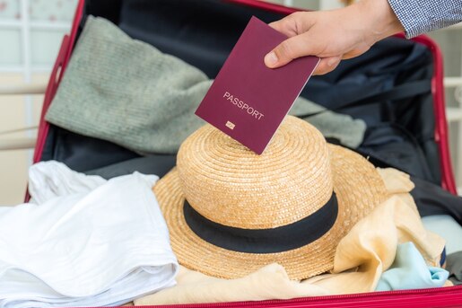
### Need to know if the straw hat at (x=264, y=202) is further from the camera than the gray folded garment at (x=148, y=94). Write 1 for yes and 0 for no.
0

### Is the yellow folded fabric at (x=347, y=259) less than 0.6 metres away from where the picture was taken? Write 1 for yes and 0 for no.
0

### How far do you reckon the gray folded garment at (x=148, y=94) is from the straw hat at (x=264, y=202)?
0.40 metres

